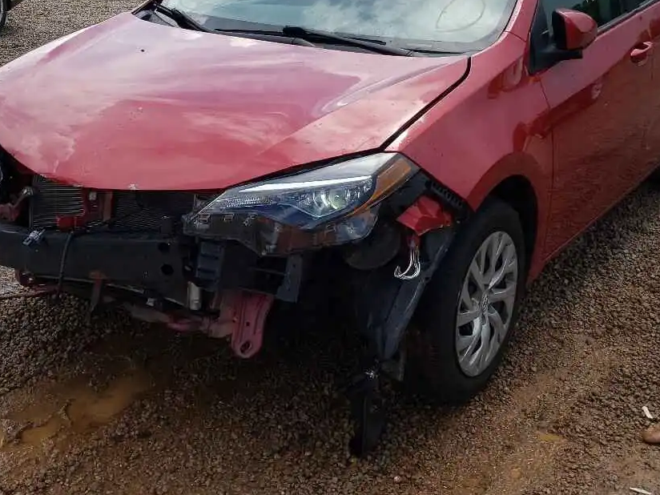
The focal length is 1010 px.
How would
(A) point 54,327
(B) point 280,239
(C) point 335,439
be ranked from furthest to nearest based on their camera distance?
(A) point 54,327
(C) point 335,439
(B) point 280,239

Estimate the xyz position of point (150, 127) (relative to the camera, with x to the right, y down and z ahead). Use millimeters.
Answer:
(-587, -392, 3275)

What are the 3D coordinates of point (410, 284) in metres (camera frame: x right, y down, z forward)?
(0.25, 0.11, 3.19)

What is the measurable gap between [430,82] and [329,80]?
353 millimetres

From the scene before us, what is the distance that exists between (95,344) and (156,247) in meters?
1.09

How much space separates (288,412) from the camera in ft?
11.9

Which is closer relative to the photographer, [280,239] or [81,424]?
[280,239]

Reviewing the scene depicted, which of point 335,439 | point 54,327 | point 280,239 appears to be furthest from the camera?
point 54,327

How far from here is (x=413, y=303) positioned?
317 centimetres

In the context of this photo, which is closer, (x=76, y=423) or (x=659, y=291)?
(x=76, y=423)

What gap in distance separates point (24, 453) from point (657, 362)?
8.01ft

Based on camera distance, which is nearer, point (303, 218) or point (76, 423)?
point (303, 218)

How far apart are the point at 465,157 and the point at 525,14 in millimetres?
923

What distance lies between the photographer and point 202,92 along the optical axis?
3.47 meters

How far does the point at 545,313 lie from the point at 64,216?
7.25ft

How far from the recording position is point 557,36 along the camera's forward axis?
12.9 ft

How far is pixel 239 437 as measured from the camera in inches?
137

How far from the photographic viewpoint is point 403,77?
354 centimetres

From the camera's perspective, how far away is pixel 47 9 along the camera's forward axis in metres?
11.3

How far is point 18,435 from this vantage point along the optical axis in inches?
136

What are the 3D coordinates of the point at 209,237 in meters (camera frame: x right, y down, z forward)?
(-0.36, -0.03, 3.01)

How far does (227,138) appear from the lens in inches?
126

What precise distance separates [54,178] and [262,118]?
690 millimetres
